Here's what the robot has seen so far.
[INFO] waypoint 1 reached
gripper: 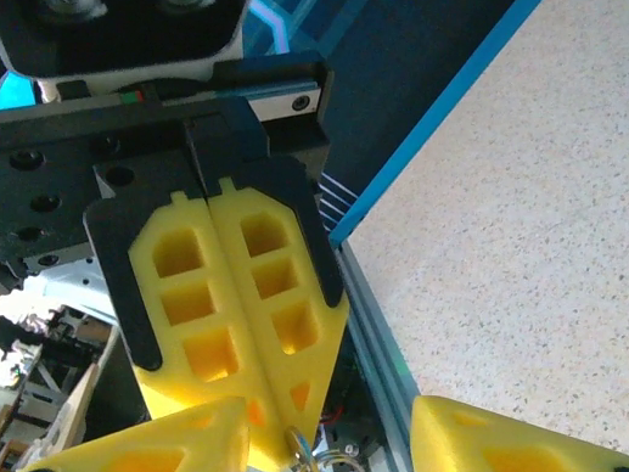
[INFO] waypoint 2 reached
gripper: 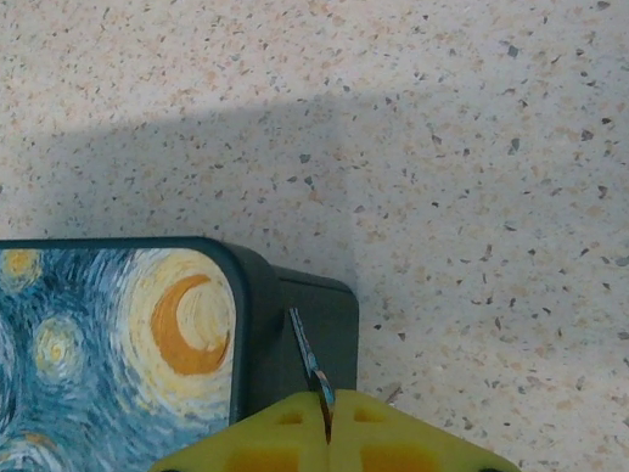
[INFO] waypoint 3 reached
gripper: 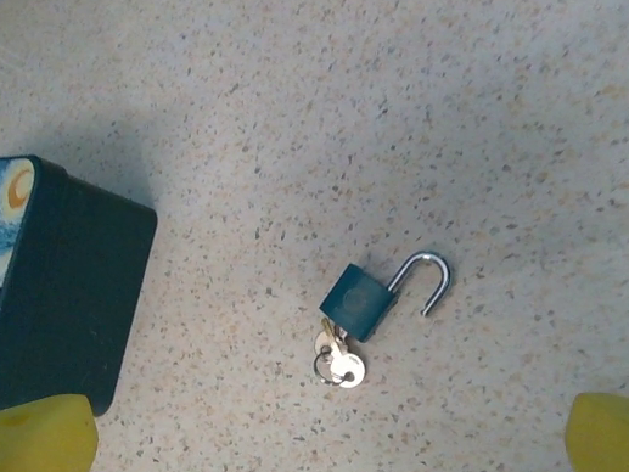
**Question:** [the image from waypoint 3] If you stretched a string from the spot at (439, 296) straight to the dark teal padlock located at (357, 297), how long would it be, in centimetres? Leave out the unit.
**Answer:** 3.3

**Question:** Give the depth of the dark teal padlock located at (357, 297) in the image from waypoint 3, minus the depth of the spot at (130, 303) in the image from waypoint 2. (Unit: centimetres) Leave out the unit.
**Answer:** 9.8

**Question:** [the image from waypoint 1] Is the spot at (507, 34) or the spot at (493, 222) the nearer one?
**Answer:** spot at (493, 222)

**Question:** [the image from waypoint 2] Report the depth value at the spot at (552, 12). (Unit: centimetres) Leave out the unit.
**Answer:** 15.0

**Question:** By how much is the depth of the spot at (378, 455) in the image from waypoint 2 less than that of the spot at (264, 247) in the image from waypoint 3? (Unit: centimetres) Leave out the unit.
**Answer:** 17.0

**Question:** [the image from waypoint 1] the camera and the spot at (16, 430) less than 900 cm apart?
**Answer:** Yes.

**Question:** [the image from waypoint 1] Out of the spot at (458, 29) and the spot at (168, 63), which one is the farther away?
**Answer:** spot at (458, 29)

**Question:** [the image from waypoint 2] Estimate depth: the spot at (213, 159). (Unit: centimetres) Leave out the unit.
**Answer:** 19.3

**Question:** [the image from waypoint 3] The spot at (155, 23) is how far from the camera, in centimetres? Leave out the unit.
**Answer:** 34.8

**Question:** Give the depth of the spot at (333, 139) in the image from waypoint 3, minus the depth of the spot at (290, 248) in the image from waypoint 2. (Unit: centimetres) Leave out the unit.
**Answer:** 6.4

